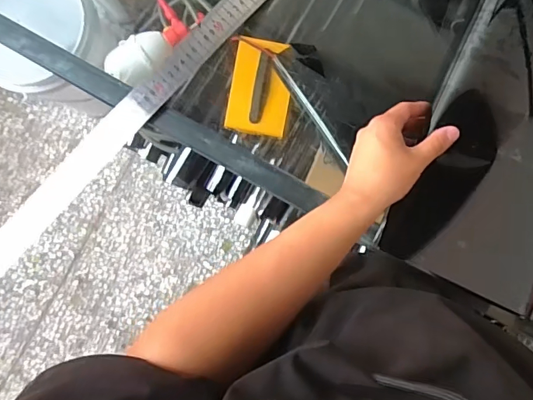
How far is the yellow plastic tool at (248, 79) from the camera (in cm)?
104.5
